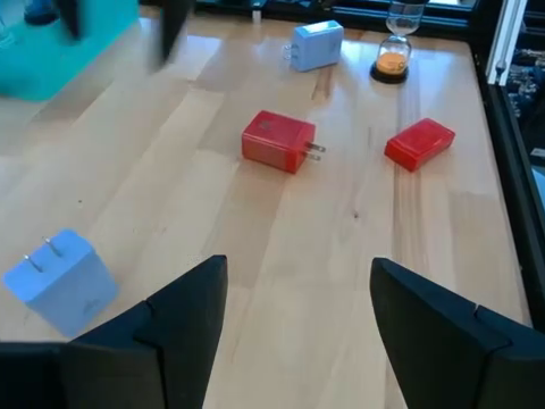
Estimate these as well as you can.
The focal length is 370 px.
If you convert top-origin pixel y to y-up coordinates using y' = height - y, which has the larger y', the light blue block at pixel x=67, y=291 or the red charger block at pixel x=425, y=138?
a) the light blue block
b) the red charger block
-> b) the red charger block
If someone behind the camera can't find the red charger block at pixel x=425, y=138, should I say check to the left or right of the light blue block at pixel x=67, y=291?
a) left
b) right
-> b) right
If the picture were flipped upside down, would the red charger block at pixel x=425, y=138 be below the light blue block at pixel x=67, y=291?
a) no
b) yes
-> b) yes
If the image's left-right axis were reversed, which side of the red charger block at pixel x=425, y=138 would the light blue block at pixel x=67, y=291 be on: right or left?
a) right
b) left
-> a) right
